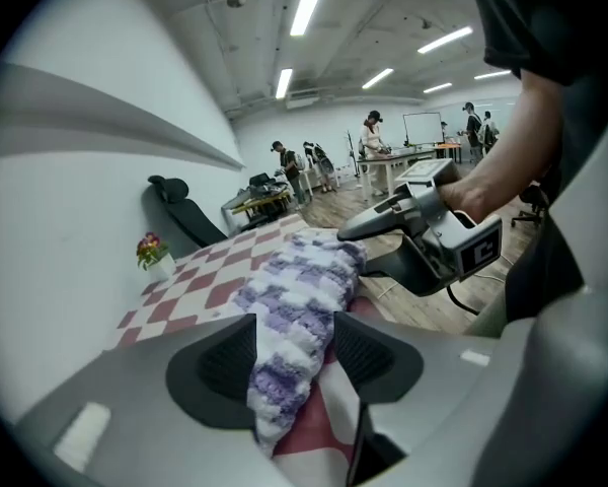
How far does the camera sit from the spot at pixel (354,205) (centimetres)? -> 264.7 cm
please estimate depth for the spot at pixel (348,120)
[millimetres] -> 3966 mm
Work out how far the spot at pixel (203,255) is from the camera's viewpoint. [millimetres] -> 484 mm
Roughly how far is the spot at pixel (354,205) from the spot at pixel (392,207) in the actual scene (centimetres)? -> 267.5 cm
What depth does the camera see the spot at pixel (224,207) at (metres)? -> 1.565 m
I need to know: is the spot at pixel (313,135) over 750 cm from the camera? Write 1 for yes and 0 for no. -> 0
